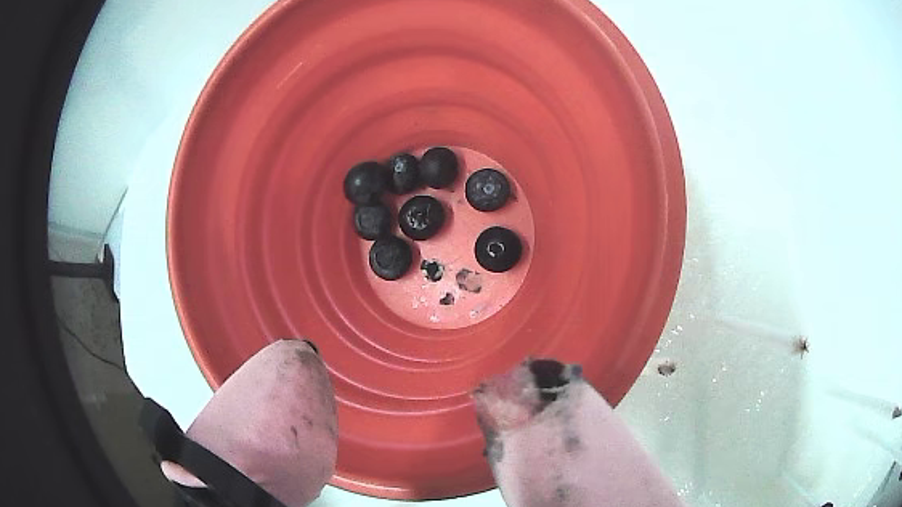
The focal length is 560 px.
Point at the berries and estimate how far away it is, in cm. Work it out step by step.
Location: (421, 217)
Edges: (398, 217), (445, 217)
Span in the image = 445 - 398 = 47 px
Physical span ~ 1.8 cm
Depth = focal length * physical span / span in the image = 560 * 1.8 / 47 = 21.4 cm
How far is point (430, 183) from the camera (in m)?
0.21
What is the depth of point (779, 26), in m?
0.18
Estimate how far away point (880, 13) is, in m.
0.18
